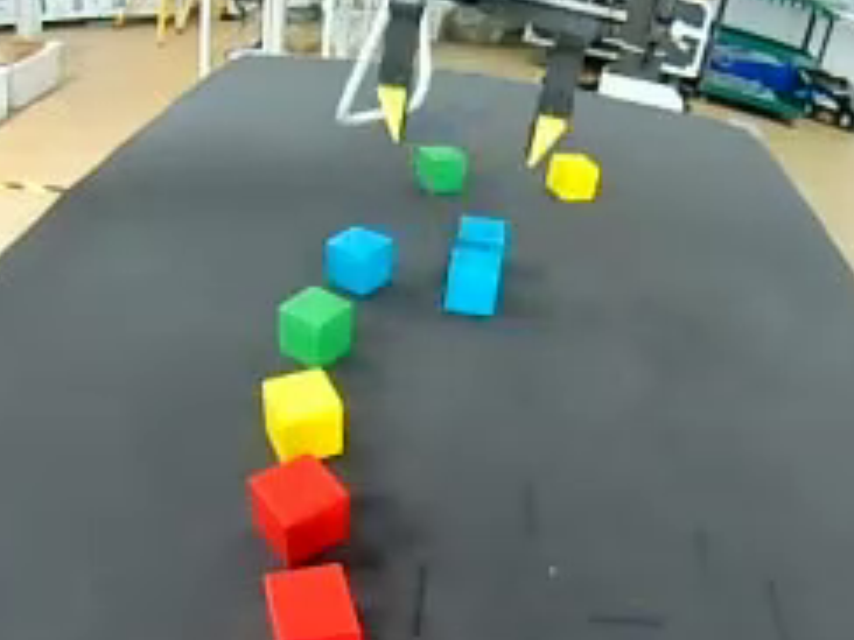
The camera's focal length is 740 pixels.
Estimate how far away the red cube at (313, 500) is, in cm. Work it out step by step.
Real span ≈ 3.7 cm
Edges: (261, 527), (343, 486)
Span in the image = √((343 - 261)² + (527 - 486)²) = 92 px
Depth = focal length × real span / span in the image = 740 × 3.7 / 92 = 29.8 cm
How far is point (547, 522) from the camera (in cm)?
33.8
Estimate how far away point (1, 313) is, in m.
0.38
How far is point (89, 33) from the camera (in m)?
3.56
